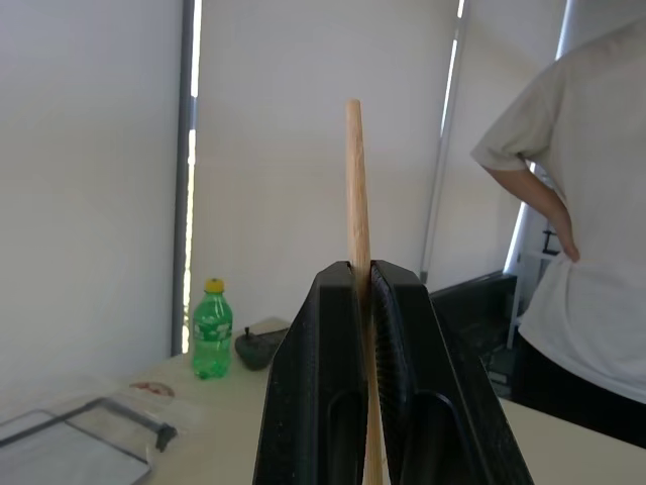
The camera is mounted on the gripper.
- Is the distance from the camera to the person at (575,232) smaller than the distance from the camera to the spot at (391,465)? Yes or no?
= No.
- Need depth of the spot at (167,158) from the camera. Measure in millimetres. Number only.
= 870
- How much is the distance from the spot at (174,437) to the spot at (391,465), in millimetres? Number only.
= 475
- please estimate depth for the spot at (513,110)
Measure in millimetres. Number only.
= 906
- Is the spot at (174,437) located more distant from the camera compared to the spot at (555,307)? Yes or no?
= No.
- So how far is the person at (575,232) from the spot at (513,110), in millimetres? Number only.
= 310
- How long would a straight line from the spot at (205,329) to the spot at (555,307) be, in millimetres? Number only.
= 766
